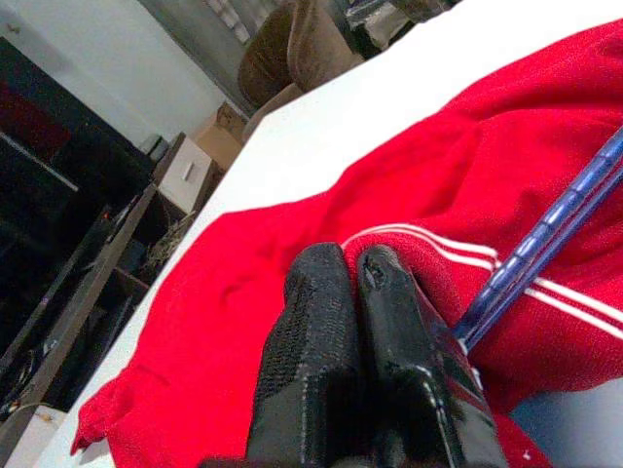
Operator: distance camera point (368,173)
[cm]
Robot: It's about 30.7 cm away.
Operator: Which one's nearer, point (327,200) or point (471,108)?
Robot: Looks like point (471,108).
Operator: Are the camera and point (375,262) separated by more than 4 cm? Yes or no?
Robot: Yes
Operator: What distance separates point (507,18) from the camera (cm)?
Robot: Somewhere near 39.0 cm.
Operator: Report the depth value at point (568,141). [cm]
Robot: Around 18.5 cm.
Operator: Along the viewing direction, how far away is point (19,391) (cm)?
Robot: The camera is 110.1 cm from point (19,391).
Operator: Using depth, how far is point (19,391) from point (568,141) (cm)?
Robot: It's about 139.8 cm.
